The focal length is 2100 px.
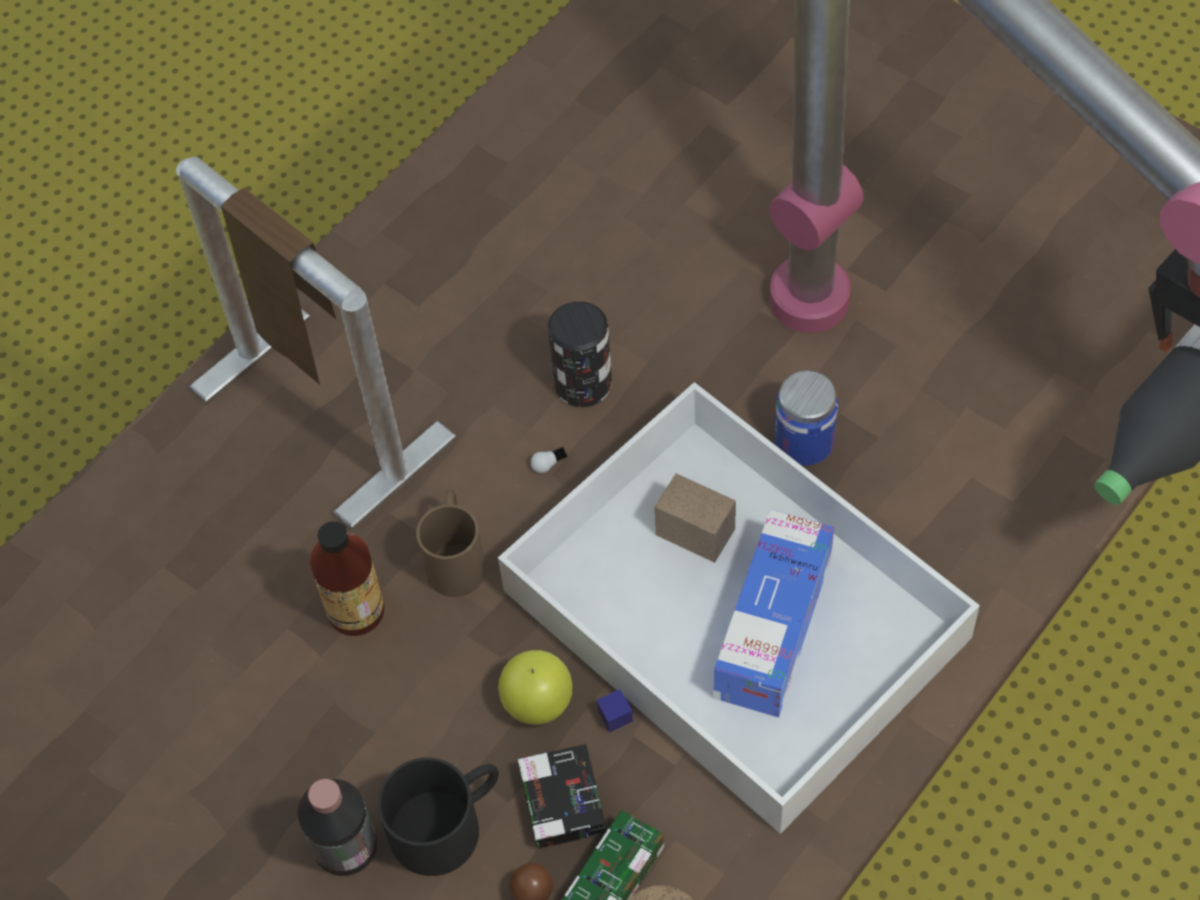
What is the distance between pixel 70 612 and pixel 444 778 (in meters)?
0.47

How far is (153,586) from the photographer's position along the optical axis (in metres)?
2.29

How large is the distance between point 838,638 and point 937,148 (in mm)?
679

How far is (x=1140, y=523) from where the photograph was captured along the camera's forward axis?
298.1 centimetres

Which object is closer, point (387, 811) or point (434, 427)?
point (387, 811)

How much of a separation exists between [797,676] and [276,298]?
26.30 inches

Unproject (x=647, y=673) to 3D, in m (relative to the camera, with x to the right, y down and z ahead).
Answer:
(0.050, 0.234, 2.202)

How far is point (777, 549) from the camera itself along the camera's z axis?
2.19 meters

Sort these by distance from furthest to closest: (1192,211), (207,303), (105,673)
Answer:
(207,303), (105,673), (1192,211)

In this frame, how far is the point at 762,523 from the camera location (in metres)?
2.29

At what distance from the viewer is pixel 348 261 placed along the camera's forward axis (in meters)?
2.50

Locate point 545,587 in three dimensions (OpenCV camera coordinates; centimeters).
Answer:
(-5.9, 14.8, 226.0)

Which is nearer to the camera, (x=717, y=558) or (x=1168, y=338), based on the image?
(x=1168, y=338)

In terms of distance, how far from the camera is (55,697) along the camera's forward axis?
222.0cm

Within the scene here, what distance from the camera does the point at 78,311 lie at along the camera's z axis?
325.5cm

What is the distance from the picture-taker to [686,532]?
7.358 feet

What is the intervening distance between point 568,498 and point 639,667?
0.637 ft

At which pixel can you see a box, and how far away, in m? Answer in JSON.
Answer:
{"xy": [773, 613], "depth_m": 2.153}

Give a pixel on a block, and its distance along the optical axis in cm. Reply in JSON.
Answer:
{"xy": [614, 710], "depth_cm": 215.5}
